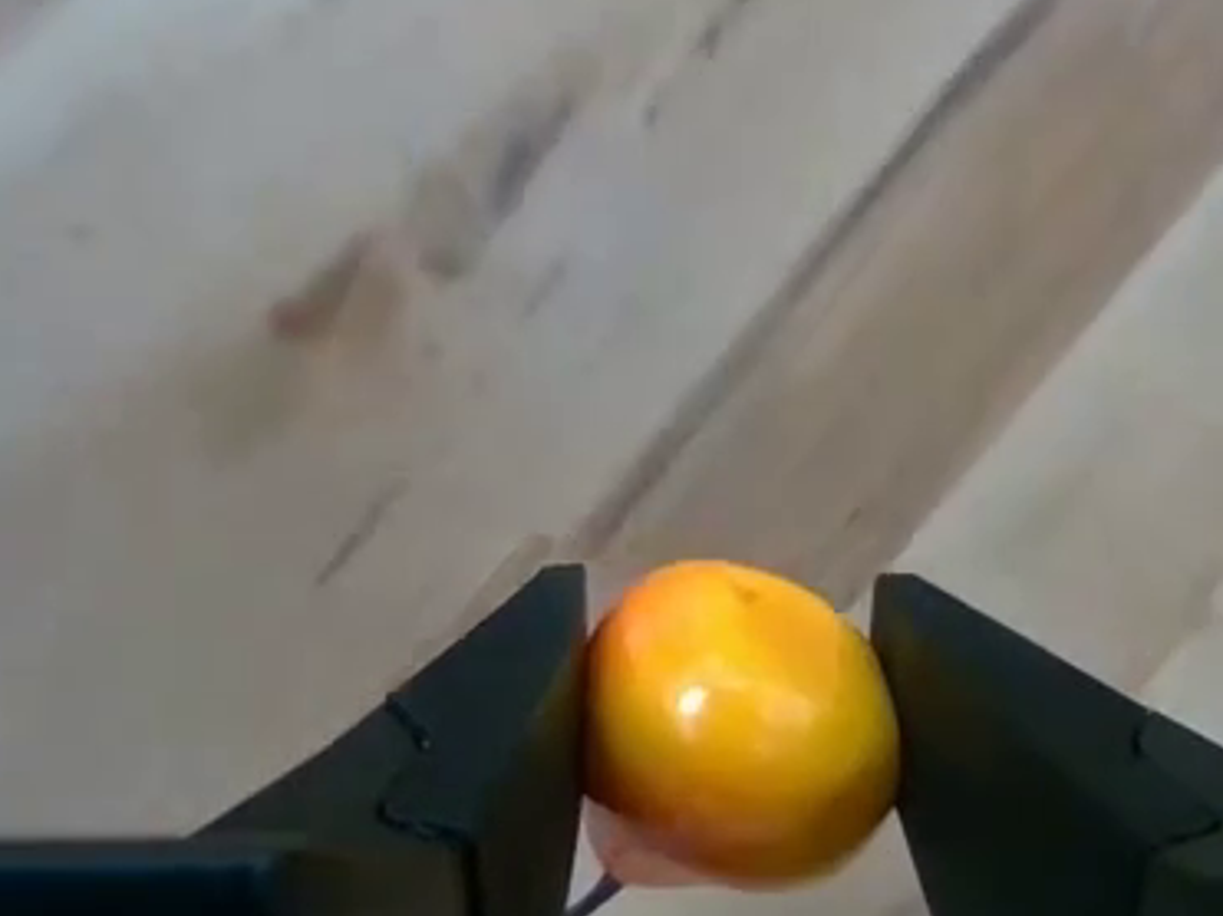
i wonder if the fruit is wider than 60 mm No.
